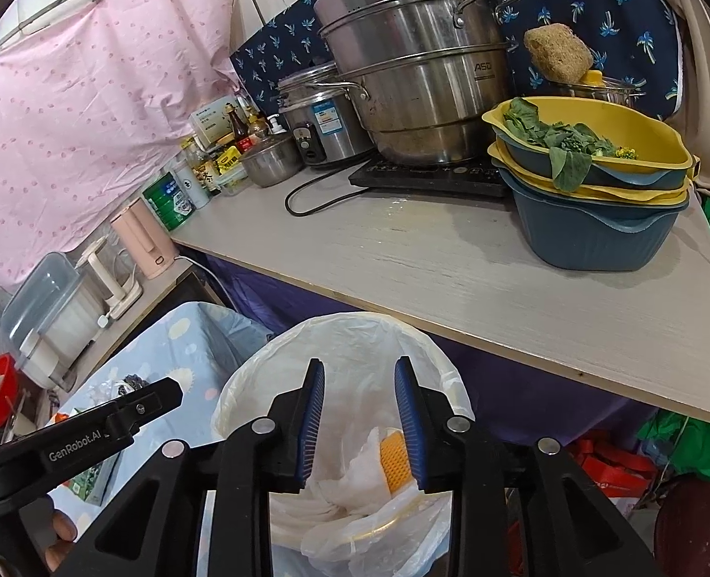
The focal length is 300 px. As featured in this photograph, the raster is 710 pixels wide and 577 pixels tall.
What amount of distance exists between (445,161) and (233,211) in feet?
1.90

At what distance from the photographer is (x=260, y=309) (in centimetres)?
93.5

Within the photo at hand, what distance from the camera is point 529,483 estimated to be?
61mm

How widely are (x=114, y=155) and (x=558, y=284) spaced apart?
1.25 m

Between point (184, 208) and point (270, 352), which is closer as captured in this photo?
point (270, 352)

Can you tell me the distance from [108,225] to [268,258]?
0.83 metres

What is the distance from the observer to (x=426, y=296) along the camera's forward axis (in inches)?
11.96

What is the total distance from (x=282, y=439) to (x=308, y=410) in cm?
1.6

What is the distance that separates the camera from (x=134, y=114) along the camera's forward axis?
0.74 metres

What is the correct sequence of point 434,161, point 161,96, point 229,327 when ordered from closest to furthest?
point 434,161
point 229,327
point 161,96

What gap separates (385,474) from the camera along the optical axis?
34.7 cm

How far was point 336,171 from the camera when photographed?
0.68 meters

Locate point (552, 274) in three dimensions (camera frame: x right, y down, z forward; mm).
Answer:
(203, -15, 265)

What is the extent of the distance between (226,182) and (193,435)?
749mm

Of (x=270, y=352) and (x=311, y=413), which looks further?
(x=270, y=352)

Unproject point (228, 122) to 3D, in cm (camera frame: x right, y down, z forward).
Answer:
(-51.7, -68.2, 103.4)

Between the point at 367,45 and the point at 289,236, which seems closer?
the point at 367,45

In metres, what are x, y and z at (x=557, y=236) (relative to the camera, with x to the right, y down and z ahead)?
(0.188, -0.049, 0.234)

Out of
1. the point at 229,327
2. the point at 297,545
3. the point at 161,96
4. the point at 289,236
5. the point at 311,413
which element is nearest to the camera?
the point at 311,413

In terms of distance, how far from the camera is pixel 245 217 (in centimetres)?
67.9

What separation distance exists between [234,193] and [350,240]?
2.040 feet

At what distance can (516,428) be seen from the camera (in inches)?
19.16

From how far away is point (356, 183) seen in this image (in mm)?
503
